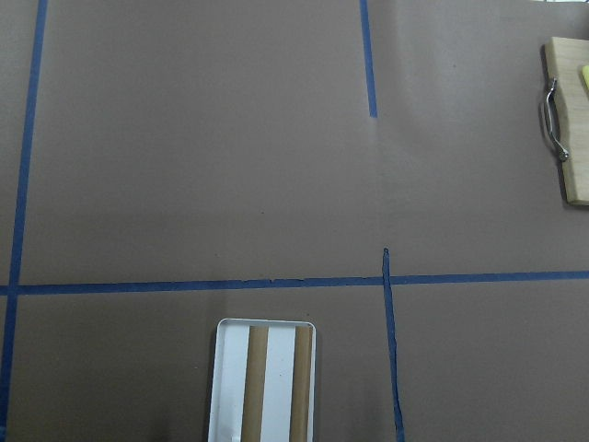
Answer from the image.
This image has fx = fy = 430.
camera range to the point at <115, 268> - 18.1in
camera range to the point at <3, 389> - 16.5in
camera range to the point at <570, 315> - 20.7in
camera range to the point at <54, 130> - 19.0in
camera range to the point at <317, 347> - 18.6in
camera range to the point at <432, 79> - 22.4in
